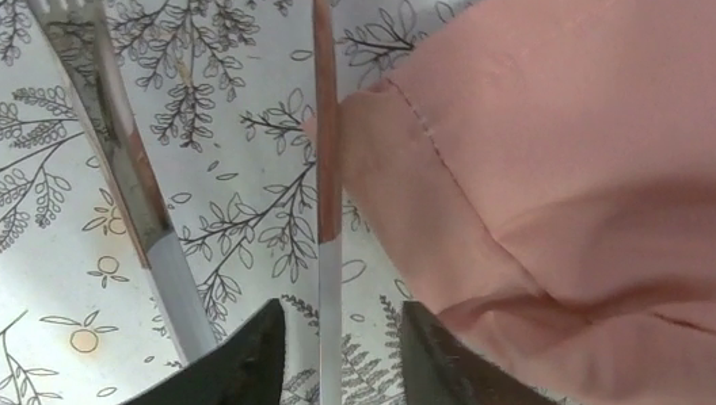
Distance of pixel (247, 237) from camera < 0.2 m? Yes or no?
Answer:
Yes
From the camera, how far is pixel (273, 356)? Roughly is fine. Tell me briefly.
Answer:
I'd say 0.12 m.
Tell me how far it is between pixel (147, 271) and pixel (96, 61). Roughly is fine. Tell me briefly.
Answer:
0.06 m
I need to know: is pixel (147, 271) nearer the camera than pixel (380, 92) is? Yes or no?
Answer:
No
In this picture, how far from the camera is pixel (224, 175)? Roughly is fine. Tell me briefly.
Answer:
I'd estimate 0.16 m.
